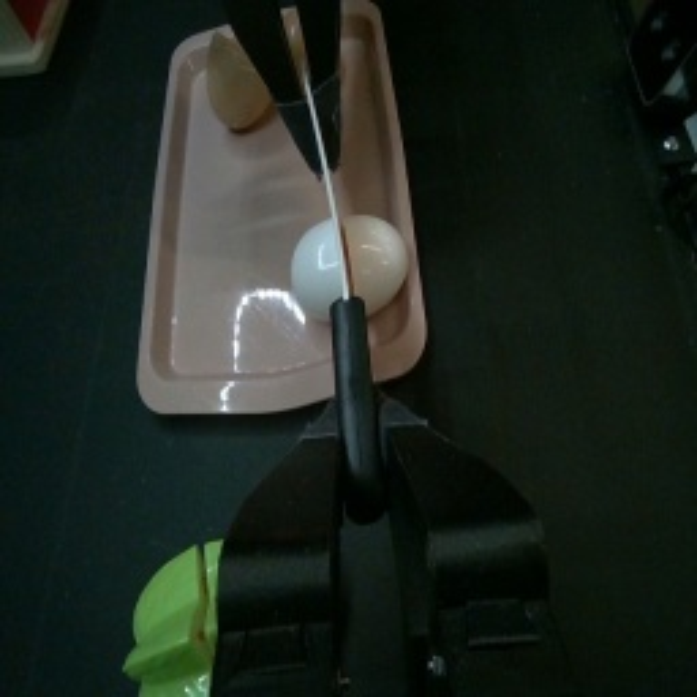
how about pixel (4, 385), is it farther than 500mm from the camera No.
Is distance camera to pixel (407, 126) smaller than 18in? Yes.
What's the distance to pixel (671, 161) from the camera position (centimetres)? 22.3cm.
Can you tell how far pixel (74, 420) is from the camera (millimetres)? 220mm.
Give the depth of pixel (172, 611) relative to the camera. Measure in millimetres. 156mm.
